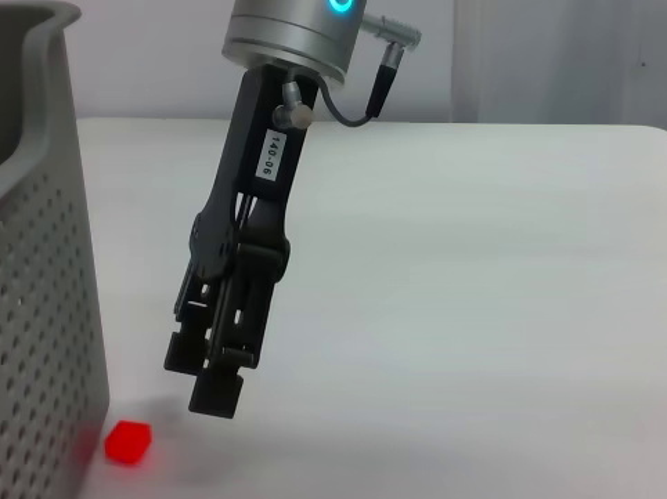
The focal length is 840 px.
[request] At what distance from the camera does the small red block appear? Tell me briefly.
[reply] Looks like 38.0 centimeters.
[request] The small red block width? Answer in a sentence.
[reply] It's about 2.1 centimeters across.
